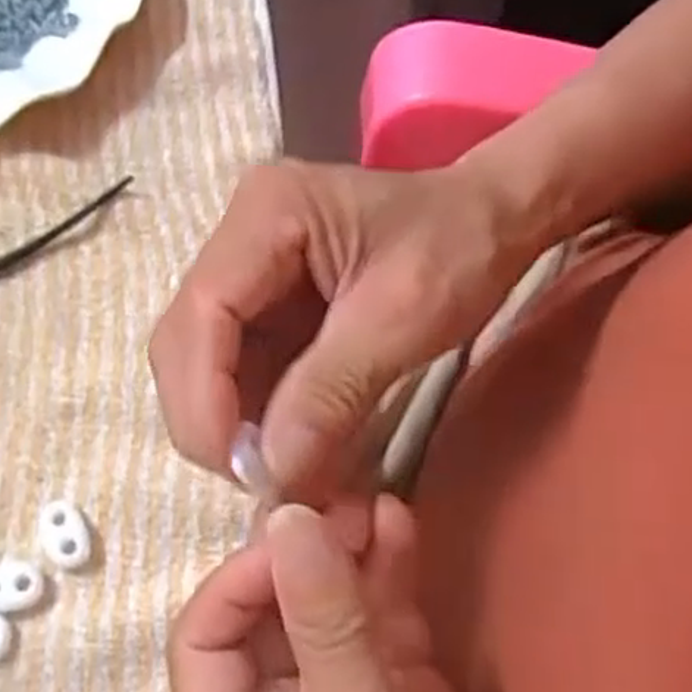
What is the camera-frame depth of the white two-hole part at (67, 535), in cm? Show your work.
Edge pixels: (64, 499), (64, 571)
True span parallel to the image plane: about 2.4 cm
Apparent span = 571 - 499 = 72 px
Focal length: about 1000 px
Depth = focal length * true span / apparent span = 1000 * 2.4 / 72 = 33.3 cm
